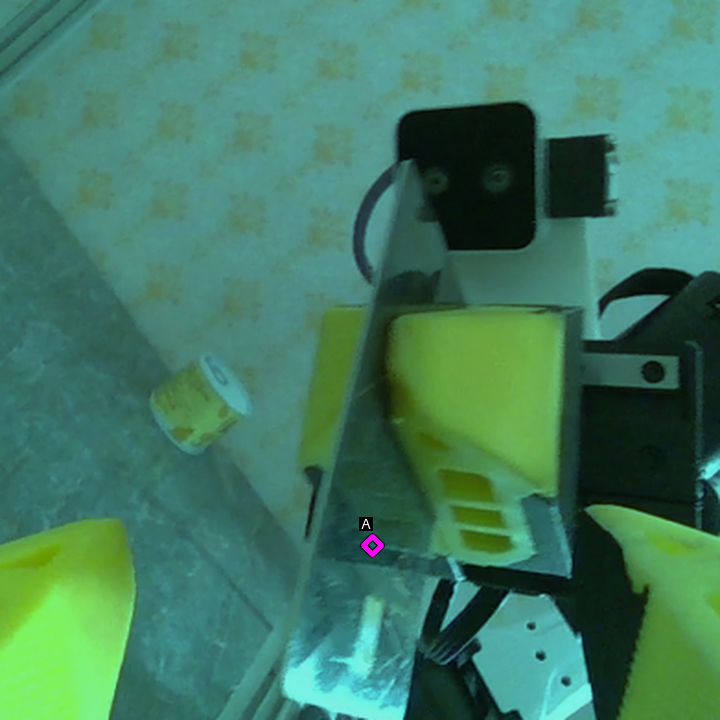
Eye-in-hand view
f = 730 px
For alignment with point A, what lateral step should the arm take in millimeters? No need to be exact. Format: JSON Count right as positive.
{"right_mm": 2}
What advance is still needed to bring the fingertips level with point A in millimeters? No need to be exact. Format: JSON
{"result_mm": 19}
